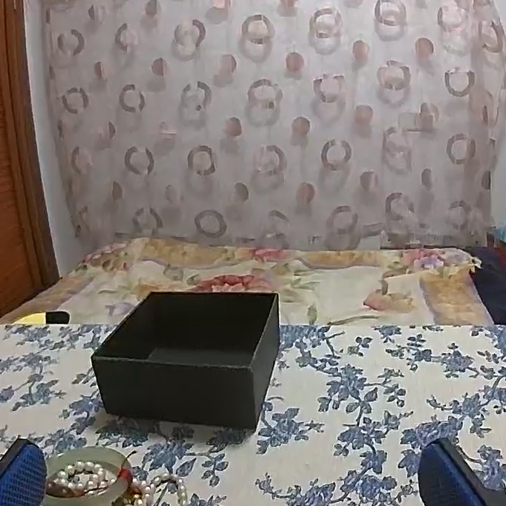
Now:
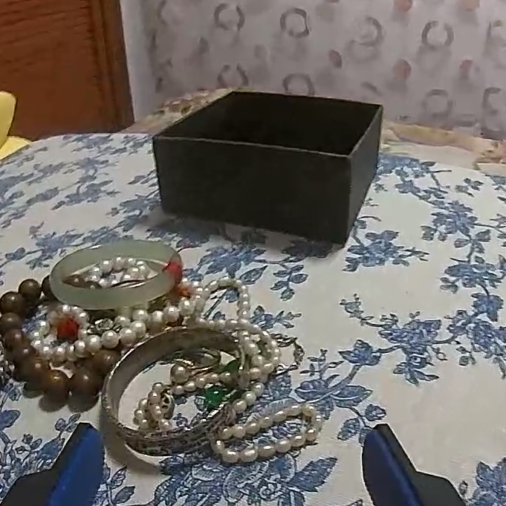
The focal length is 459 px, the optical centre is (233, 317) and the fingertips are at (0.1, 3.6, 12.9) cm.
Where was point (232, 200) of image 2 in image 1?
[162, 405]
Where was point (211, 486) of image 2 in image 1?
out of view
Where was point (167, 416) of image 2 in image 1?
out of view
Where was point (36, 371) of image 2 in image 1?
out of view
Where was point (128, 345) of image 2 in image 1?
out of view
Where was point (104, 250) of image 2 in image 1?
[66, 457]
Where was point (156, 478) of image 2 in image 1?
out of view
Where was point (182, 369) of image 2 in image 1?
out of view
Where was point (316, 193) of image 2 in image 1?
[227, 396]
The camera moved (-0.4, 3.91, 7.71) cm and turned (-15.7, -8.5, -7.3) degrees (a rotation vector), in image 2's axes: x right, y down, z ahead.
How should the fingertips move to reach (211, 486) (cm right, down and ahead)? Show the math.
Same point in image 1: out of view, so can't triangulate
Depth by eye: about 15.7 cm
Right of the camera: about -0.8 cm
Down from the camera: about 6.1 cm
From the fingertips = (right, down, depth) - fingertips = (-0.8, 6.1, 15.7) - (0.1, 3.6, 12.9) = (-0.9, 2.5, 2.8) cm
Between the fingers? no
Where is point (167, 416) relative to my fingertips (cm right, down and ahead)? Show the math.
Same point in image 1: out of view, so can't triangulate
Depth by eye: about 18.0 cm
Right of the camera = (x - centre x) * depth / focal length = (167 - 233) * 18.0 / 459 = -2.6 cm
Down from the camera = (y - centre y) * depth / focal length = (416 - 317) * 18.0 / 459 = 3.9 cm
From the fingertips = (right, down, depth) - fingertips = (-2.6, 3.9, 18.0) - (0.1, 3.6, 12.9) = (-2.7, 0.3, 5.1) cm
Between the fingers? no
